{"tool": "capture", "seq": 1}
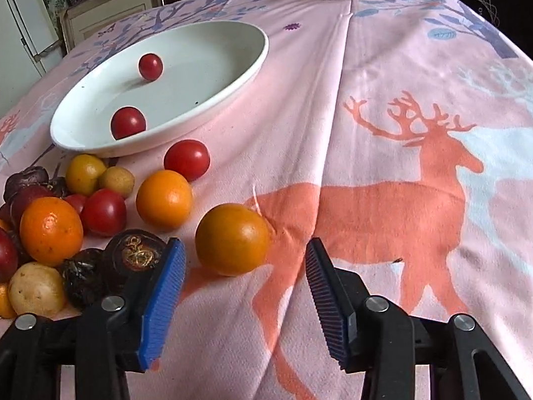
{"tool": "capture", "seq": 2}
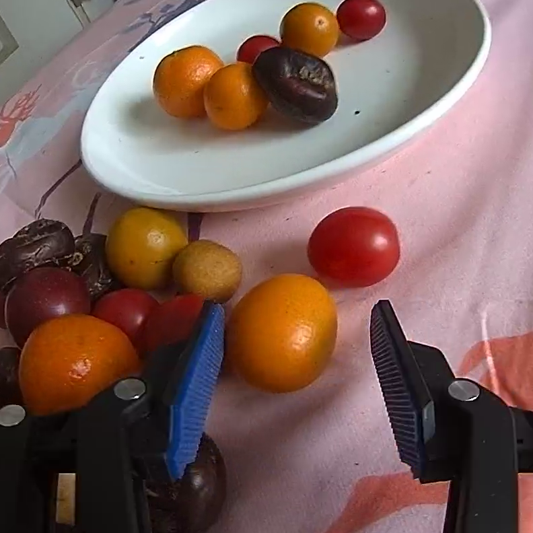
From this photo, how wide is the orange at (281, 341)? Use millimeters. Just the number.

33

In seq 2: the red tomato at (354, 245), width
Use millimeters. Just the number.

33

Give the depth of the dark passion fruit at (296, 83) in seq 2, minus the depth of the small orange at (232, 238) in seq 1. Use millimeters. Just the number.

51

